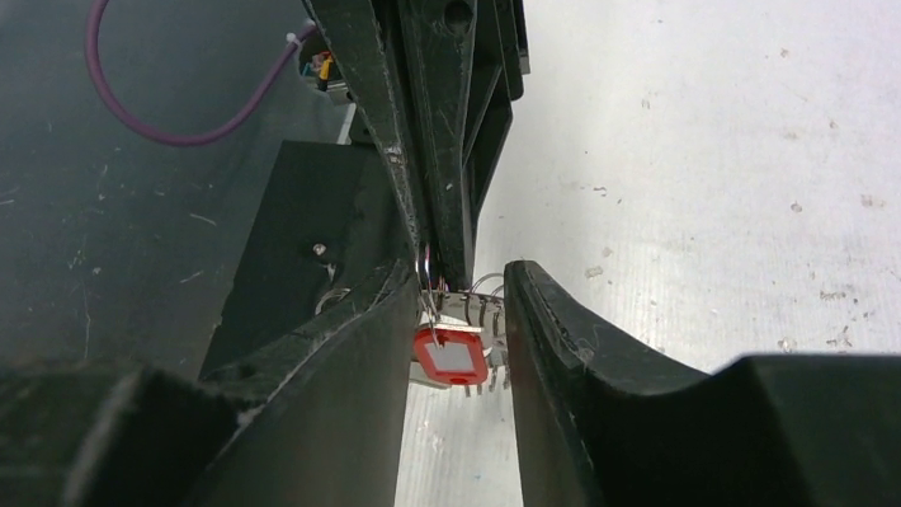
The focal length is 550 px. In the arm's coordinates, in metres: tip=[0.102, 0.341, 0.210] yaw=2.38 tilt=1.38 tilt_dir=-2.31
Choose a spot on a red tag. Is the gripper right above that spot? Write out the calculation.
Red tag: at (452, 358)
Where the gripper would land: (465, 293)
Error right in the picture: about -0.007 m
Error up in the picture: about -0.013 m
Picture right, in the arm's axes = (cos(yaw), sin(yaw)) = (cos(2.38), sin(2.38)) = (-0.724, 0.690)
Picture up, in the arm's axes = (-sin(yaw), cos(yaw)) = (-0.690, -0.724)
Move = error right * picture right + error up * picture up = -0.007 * (-0.724, 0.690) + (-0.013) * (-0.690, -0.724) = (0.014, 0.005) m
New position = tip + move = (0.102, 0.341) + (0.014, 0.005) = (0.116, 0.346) m
Length of the move = sqrt(0.014^2 + 0.005^2) = 0.015 m
Lined up (within 0.02 m)? 0.015 < 0.02, so yes
